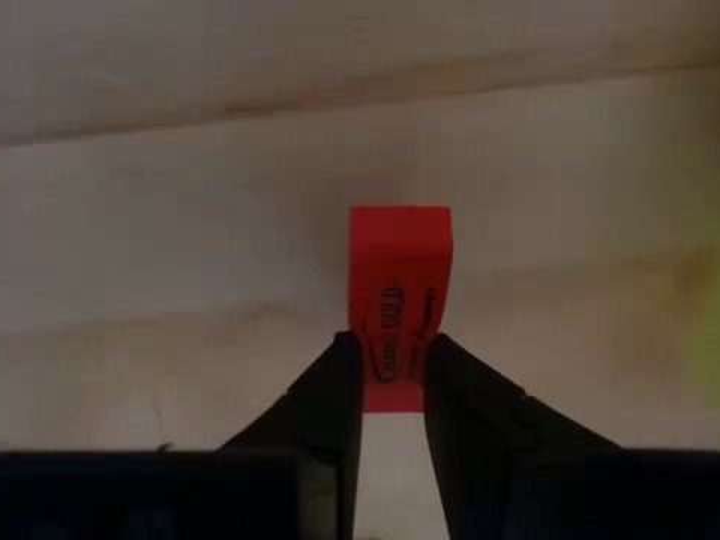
Q1. How far is the spot at (65, 95) from me, looking through this camera? Roughly is fine.
A1. 88 mm

Q2. Point to a pale wooden table.
A2. (90, 224)

Q3. what is distance between the spot at (674, 24) and the spot at (383, 428)
Roughly is fine.
A3. 124 mm

Q4. Give the pixel coordinates of the small red eraser block.
A4. (401, 299)

